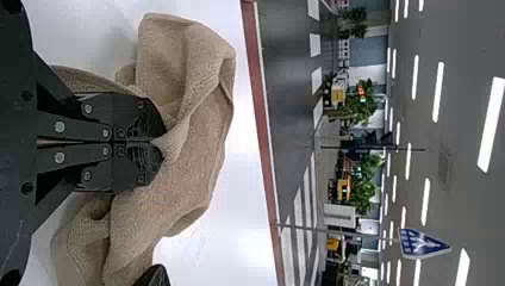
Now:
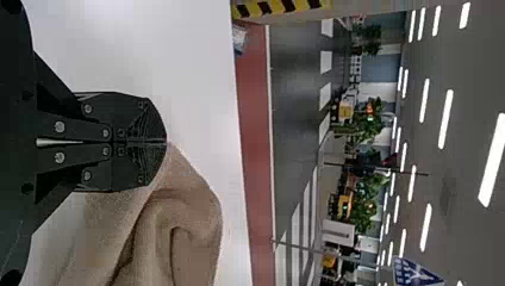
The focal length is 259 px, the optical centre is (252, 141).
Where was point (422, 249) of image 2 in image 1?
[423, 224]
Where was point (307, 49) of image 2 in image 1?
[296, 32]
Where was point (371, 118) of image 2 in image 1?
[363, 99]
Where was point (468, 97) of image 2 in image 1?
[460, 67]
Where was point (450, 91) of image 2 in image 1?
[441, 63]
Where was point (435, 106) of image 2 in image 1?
[426, 81]
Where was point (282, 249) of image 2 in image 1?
[287, 234]
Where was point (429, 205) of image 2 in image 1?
[427, 179]
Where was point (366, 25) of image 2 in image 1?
[351, 7]
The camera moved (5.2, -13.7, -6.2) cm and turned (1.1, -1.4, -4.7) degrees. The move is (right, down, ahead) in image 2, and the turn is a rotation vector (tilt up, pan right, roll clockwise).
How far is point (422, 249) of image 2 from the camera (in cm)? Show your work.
Match in image 1: (423, 224)
Lens distortion: small
Corrected for the turn = (423, 224) rotated by (-1.1, 1.4, 4.7) degrees = (426, 245)
Disparity in x = 426 - 422 = 4 px, too small to triangulate
Depth ≈ 635.1 cm
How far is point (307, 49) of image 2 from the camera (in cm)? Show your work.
Match in image 1: (296, 32)
Lens distortion: small
Corrected for the turn = (296, 32) rotated by (-1.1, 1.4, 4.7) degrees = (311, 41)
Disparity in y = 41 - 49 = -8 px, too small to triangulate
Depth ≈ 500.7 cm
